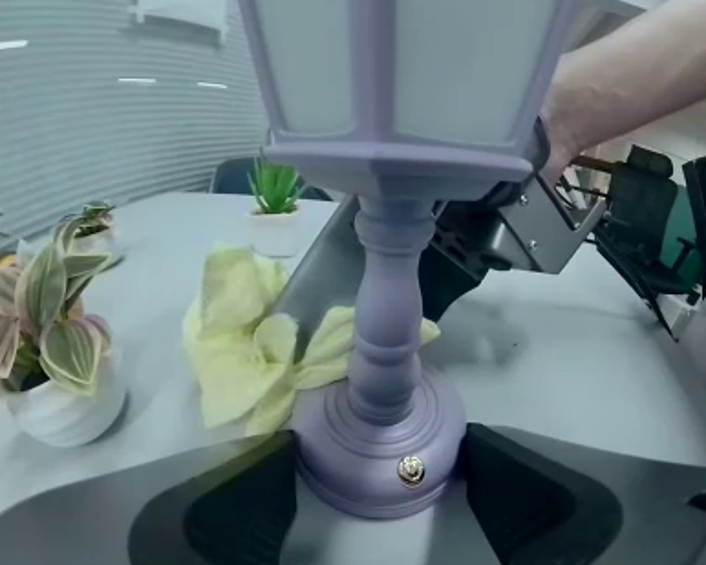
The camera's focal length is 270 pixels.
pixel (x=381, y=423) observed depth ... 9.3 centimetres.
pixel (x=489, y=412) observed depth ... 11.9 centimetres.
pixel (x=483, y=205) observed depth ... 11.5 centimetres.
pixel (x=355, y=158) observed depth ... 4.0 centimetres.
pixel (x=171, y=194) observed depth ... 68.9 centimetres.
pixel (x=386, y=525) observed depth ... 7.7 centimetres.
